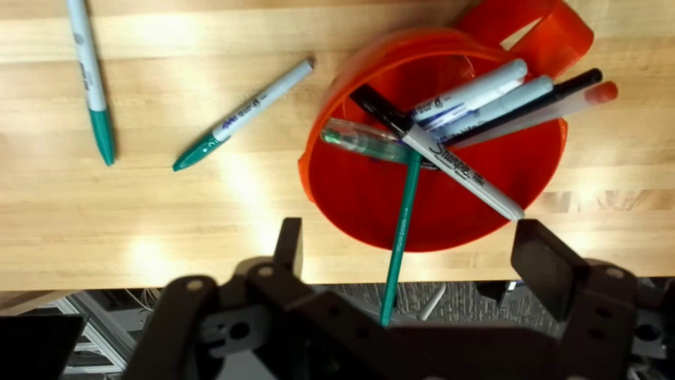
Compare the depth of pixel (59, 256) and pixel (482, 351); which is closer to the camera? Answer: pixel (482, 351)
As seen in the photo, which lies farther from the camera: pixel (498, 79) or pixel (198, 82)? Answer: Pixel (198, 82) sits farther back.
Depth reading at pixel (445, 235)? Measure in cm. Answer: Looks like 25.3 centimetres.
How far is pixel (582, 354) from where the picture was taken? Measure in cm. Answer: It's roughly 7.6 centimetres from the lens.
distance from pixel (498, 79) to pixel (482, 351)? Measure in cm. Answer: It comes to 12.8 centimetres.
